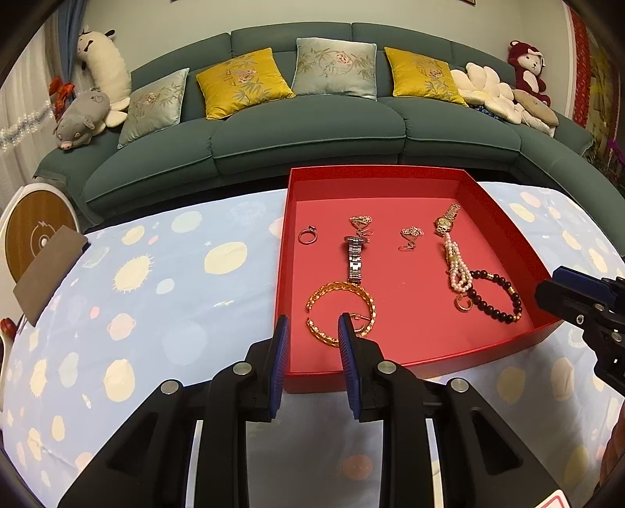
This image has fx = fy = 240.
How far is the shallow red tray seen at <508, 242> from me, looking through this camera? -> 20.0 centimeters
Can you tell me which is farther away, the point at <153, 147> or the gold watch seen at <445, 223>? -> the point at <153, 147>
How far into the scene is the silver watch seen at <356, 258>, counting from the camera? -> 22.3 centimeters
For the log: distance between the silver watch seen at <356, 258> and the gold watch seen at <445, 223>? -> 13.0 centimeters
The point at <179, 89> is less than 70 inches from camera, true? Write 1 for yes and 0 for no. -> 1
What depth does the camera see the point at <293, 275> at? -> 22.4 centimeters
